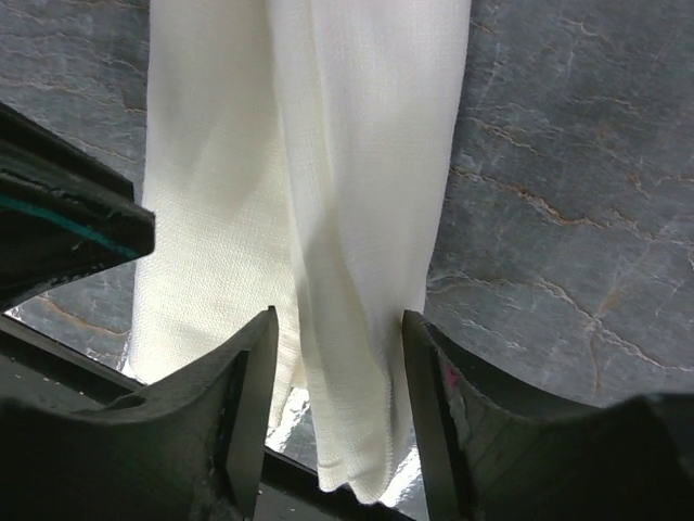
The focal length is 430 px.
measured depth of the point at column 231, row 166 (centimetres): 15
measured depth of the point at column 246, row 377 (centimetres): 10
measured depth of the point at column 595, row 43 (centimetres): 14
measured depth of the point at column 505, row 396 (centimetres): 8
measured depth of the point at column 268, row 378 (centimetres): 13
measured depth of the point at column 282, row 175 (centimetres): 15
